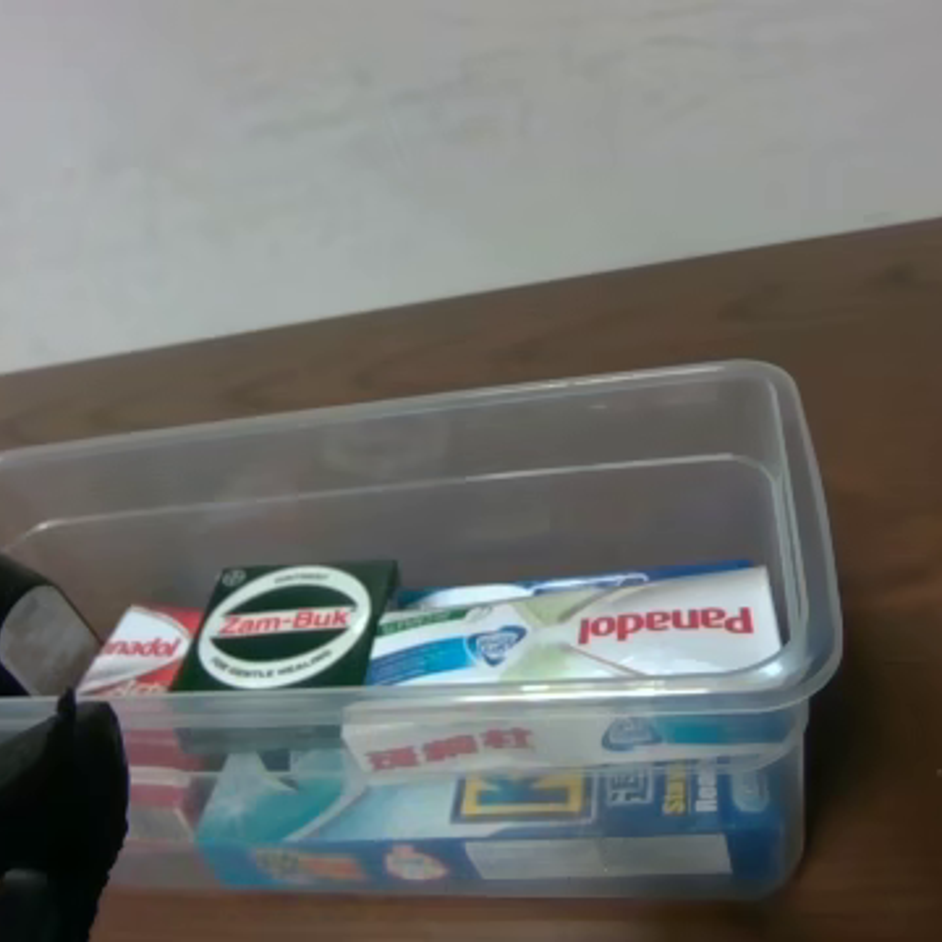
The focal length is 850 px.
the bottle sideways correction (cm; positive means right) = -18.6
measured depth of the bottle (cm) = 29.1
